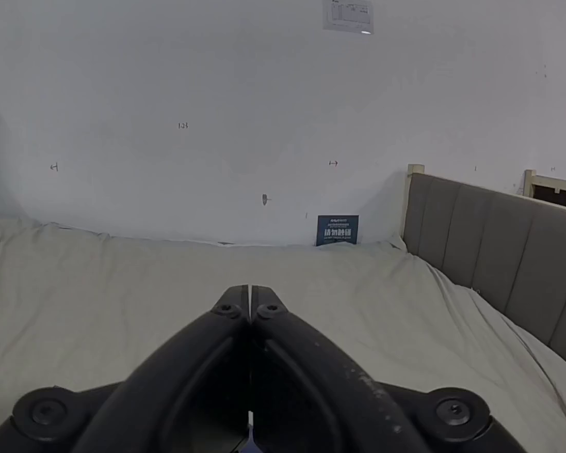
How far is the spot at (481, 110) from me, looking through this camera? Answer in cm.

114.9

please estimate depth for the spot at (360, 164)
Answer in cm.

116.8

Say the depth of the spot at (127, 60). Answer in cm.

95.4

